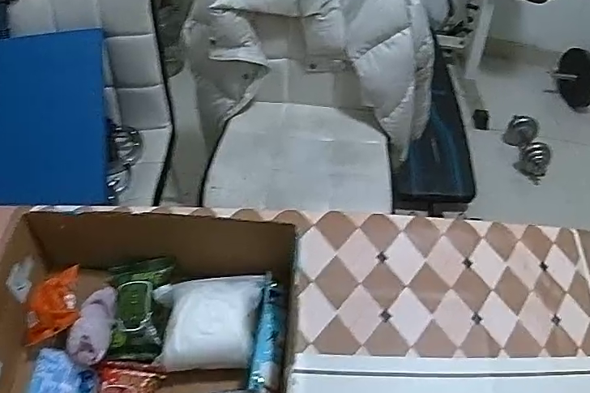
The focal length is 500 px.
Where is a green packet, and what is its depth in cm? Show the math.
Location: (141, 318)
Edge pixels: (139, 361), (142, 261)
Apparent size = √((142 − 139)² + (361 − 261)²) = 100 px
Physical size ≈ 12.0 cm
Depth = focal length × physical size / apparent size = 500 × 12.0 / 100 = 60.0 cm
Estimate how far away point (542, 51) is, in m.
2.081
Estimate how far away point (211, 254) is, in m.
0.585
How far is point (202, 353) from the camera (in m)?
0.514
